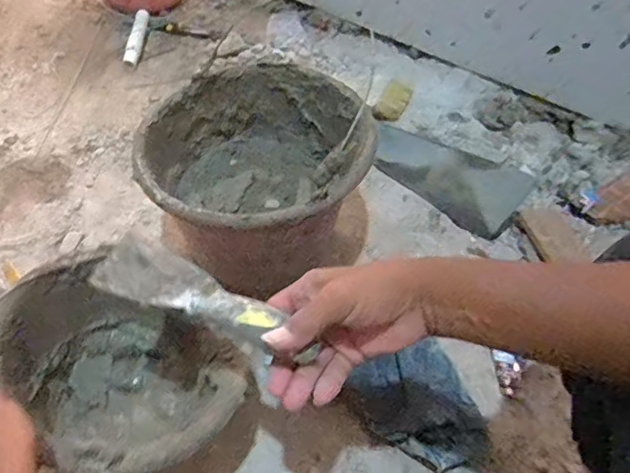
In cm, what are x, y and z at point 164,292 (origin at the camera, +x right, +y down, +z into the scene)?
(-12.4, 4.6, 41.1)

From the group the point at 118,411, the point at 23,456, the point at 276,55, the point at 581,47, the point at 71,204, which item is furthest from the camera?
the point at 276,55

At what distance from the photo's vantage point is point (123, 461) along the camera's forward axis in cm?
40.5

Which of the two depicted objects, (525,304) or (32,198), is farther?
(32,198)

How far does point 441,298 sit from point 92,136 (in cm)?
72.2

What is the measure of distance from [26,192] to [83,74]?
0.306 metres

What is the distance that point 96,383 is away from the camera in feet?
1.896

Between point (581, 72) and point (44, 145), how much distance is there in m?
0.888

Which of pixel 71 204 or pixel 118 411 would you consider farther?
pixel 71 204

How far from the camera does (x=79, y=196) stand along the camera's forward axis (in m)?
0.790

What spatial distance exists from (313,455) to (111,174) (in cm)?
53.8

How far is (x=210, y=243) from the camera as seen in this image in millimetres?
715

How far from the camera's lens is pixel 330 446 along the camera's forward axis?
0.632 meters

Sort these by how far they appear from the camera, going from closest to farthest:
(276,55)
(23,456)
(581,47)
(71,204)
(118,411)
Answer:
1. (23,456)
2. (118,411)
3. (71,204)
4. (581,47)
5. (276,55)

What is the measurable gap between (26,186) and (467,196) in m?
0.694

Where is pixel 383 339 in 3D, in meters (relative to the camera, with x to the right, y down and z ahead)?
(0.047, 0.077, 0.398)

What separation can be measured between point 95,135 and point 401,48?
0.600 metres

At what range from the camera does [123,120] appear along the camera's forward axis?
915 millimetres

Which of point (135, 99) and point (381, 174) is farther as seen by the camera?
point (135, 99)

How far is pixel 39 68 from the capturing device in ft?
3.175

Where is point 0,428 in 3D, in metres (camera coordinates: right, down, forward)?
(-0.238, 0.146, 0.350)

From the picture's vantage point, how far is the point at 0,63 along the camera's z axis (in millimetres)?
965

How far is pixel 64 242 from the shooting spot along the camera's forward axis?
28.65 inches
